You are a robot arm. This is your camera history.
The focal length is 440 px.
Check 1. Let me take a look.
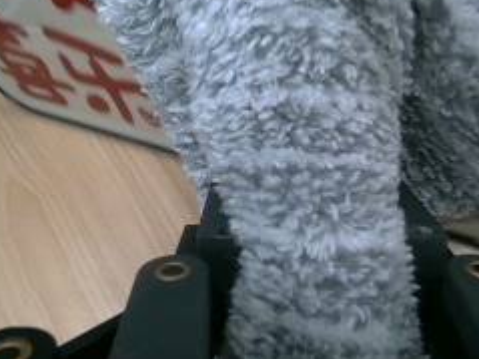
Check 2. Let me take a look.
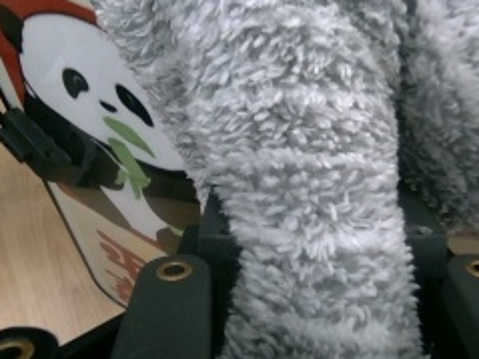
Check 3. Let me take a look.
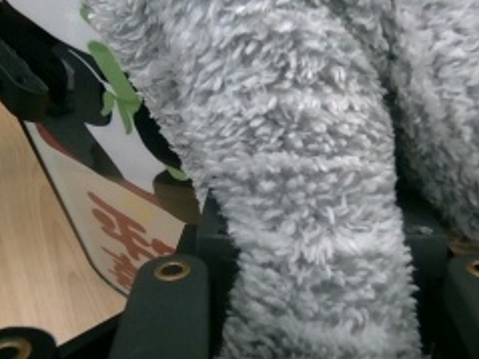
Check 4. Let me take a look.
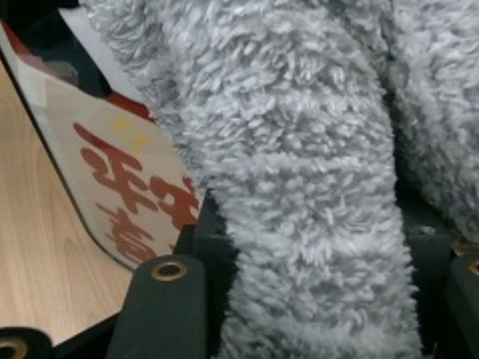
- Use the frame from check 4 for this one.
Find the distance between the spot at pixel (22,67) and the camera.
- 18.5 cm.
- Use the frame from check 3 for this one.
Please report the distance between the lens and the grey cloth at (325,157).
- Approximately 6.9 cm.
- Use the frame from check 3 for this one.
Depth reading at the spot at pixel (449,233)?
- About 8.3 cm from the camera.
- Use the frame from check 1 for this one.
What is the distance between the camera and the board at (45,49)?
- Estimated at 19.5 cm.
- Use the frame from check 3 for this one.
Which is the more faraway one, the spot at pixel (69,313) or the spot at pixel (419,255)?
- My answer is the spot at pixel (69,313).
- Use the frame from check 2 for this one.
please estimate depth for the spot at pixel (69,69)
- 17.5 cm or so.
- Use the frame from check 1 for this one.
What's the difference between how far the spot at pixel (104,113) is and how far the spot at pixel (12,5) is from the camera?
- The gap is 3.4 cm.
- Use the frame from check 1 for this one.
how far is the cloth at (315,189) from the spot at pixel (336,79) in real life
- Around 1.8 cm, point to point.
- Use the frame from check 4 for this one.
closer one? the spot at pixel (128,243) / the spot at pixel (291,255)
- The spot at pixel (291,255).
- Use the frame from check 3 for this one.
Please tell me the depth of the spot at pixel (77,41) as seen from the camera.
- That's 15.5 cm.
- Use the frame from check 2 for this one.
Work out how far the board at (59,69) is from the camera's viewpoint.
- It's about 17.9 cm away.
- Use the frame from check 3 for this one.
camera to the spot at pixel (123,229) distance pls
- 25.3 cm from the camera.
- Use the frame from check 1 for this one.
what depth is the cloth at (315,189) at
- Looks like 7.0 cm.
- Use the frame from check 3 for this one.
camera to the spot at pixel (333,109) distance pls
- Around 6.9 cm.
